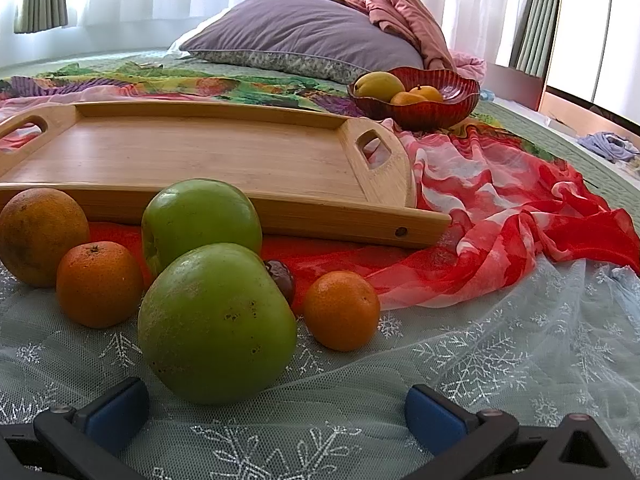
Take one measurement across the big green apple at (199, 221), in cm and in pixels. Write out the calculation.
Physical size ≈ 5.5 cm
Edges: (142, 235), (254, 209)
Size in the image = sqrt((254 - 142)^2 + (235 - 209)^2) = 115 px
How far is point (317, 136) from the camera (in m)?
0.401
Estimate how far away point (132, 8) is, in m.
1.391
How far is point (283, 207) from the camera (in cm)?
22.9
